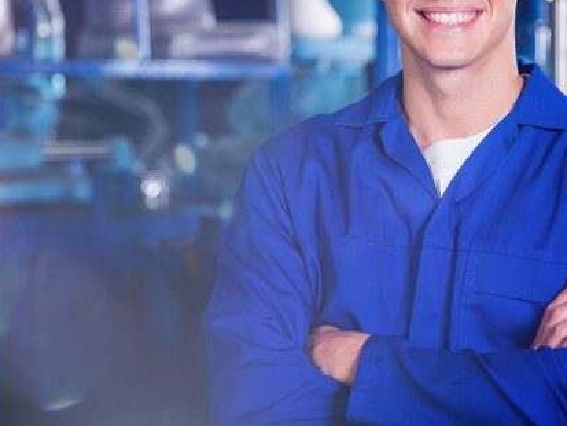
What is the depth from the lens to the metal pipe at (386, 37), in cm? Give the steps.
Edge pixels: (381, 1), (377, 85)
True size across the view ~ 16.0 cm
Apparent size = sqrt((381 - 377)**2 + (85 - 1)**2) = 84 px
Focal length ~ 1170 px
Depth = focal length * true size / apparent size = 1170 * 16.0 / 84 = 222.9 cm
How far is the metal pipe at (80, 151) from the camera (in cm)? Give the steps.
Edge pixels: (41, 151), (111, 150)
True size across the view ~ 23.7 cm
Apparent size = sqrt((111 - 41)**2 + (151 - 150)**2) = 70 px
Depth = focal length * true size / apparent size = 1170 * 23.7 / 70 = 396.1 cm
